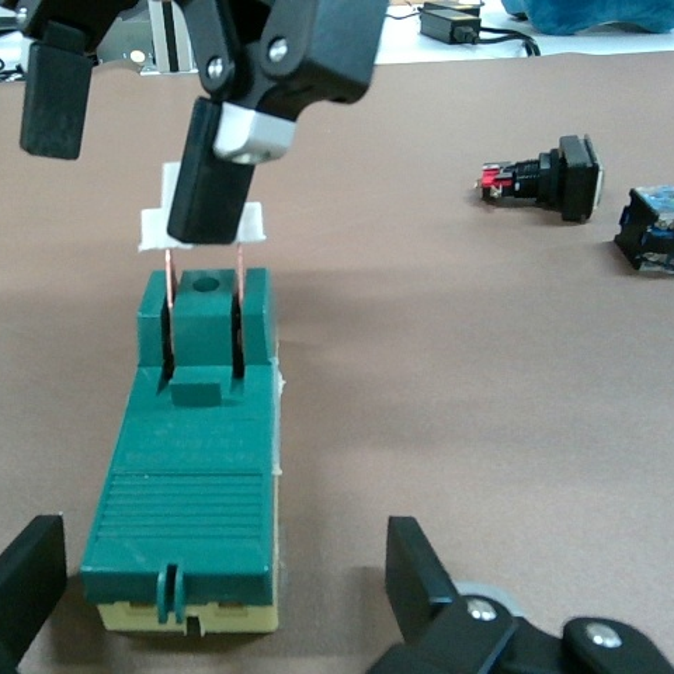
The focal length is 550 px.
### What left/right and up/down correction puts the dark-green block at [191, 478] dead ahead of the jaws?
0.2in left, 1.2in up

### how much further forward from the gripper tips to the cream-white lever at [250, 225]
~0.8in

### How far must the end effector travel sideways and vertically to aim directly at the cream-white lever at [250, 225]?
0.3in right, 3.9in up

